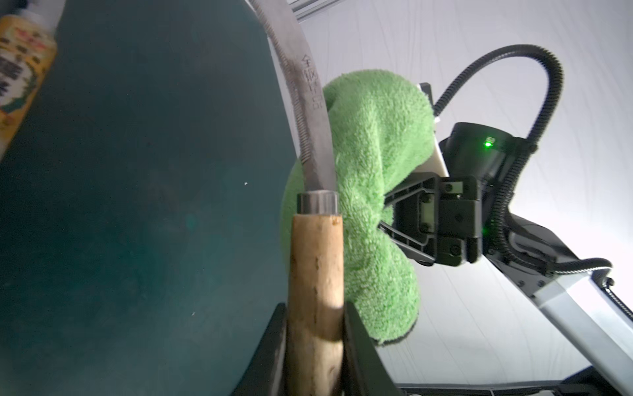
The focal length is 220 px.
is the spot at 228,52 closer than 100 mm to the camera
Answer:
No
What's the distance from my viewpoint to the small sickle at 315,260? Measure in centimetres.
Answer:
6.9 cm
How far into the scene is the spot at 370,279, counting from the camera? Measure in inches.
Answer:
4.5 in
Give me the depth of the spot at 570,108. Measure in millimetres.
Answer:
469 mm
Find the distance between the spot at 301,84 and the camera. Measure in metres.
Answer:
0.080 m
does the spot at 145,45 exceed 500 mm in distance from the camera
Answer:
No
